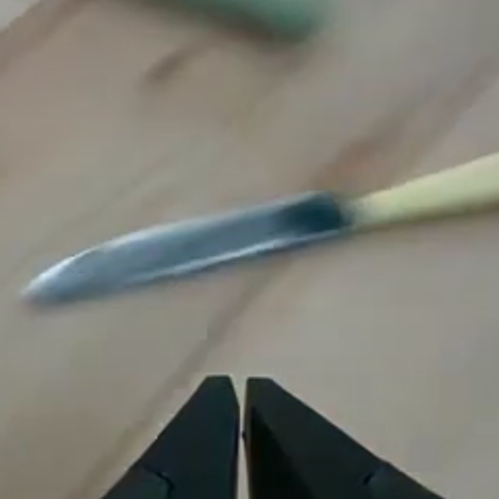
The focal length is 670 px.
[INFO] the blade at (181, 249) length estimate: 10.4 cm
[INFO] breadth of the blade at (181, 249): 1.6 cm
